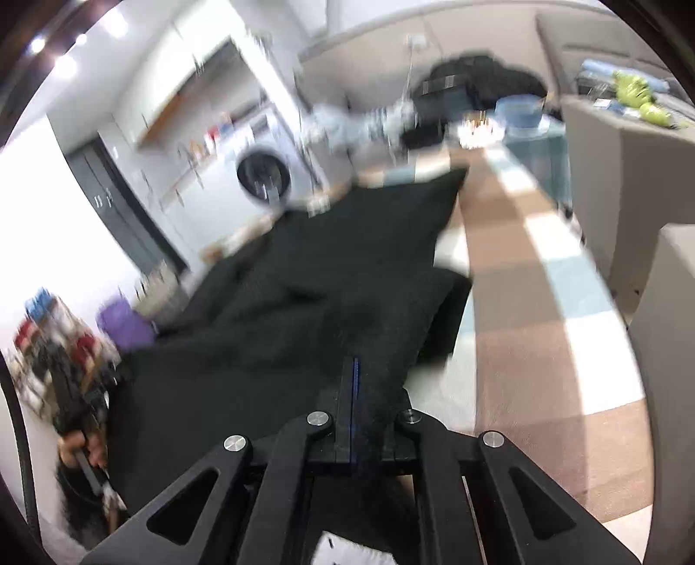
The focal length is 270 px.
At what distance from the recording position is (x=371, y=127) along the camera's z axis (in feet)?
4.626

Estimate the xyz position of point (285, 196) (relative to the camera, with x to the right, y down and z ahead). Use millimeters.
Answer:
(-628, -874, 2064)

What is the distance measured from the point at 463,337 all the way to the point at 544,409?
7.1 cm

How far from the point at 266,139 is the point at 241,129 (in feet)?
0.897

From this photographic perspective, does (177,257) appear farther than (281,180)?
Yes

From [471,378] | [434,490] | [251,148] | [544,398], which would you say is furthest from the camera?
[251,148]

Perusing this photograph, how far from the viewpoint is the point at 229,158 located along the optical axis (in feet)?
6.251

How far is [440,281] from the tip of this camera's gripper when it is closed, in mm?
91

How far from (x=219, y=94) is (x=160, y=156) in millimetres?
1265

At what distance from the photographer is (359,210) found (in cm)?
35.1

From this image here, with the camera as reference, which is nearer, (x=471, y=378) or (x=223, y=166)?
(x=471, y=378)

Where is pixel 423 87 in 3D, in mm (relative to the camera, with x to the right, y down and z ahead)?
(268, -887, 819)

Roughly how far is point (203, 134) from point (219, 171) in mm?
963

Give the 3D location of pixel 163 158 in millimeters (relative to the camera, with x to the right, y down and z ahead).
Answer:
(-2660, -1910, 2463)

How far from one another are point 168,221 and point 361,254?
11.952 feet

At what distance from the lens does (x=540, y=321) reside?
14.1 centimetres

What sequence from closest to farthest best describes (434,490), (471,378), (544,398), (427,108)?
(434,490)
(544,398)
(471,378)
(427,108)

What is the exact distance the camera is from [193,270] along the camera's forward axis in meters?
3.091

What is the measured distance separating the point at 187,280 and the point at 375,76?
3.100 meters

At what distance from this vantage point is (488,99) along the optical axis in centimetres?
94.5

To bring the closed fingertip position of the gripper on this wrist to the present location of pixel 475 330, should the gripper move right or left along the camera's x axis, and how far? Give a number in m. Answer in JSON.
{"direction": "right", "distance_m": 0.075}

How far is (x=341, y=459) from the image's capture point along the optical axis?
0.224 ft

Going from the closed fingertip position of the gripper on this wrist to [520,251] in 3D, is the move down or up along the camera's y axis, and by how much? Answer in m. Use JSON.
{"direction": "up", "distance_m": 0.077}

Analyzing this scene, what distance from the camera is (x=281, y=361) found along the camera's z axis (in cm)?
22.4

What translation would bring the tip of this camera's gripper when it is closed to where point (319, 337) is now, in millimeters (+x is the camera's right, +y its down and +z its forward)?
(-34, -6, 82)

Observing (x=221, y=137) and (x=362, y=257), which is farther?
(x=221, y=137)

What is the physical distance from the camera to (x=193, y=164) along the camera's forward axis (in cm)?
209.2
